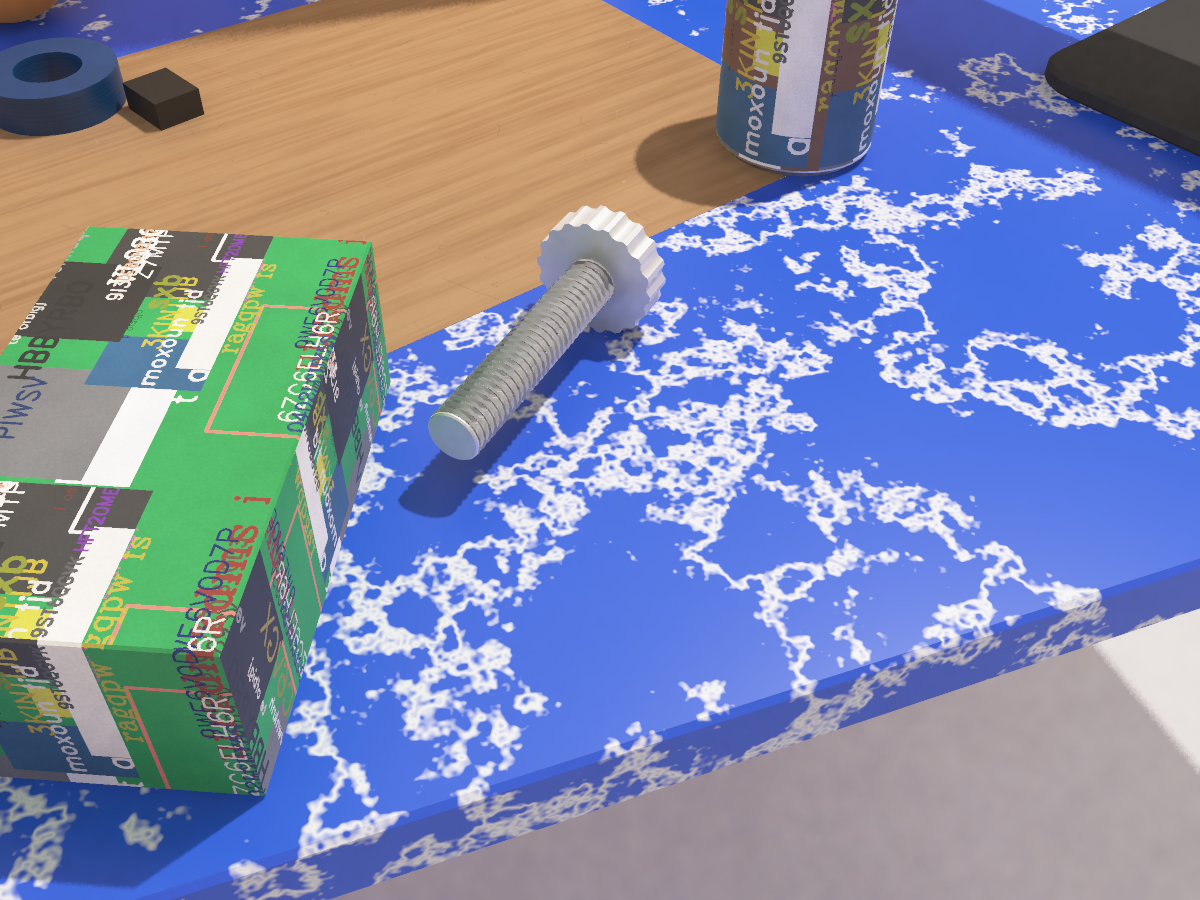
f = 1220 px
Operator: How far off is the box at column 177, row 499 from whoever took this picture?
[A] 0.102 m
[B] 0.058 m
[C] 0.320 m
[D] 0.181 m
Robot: C
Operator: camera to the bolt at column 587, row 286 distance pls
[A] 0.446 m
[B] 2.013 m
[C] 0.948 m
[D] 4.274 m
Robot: A
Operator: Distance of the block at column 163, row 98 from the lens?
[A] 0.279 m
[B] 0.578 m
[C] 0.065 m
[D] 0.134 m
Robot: B
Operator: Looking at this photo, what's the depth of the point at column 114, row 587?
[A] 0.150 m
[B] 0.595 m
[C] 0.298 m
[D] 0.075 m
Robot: C
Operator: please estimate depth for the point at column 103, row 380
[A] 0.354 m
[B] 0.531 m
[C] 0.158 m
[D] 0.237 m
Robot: A
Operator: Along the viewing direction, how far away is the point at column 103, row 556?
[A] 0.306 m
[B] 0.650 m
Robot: A
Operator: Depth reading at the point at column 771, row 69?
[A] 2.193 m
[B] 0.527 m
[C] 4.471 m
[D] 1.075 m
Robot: B
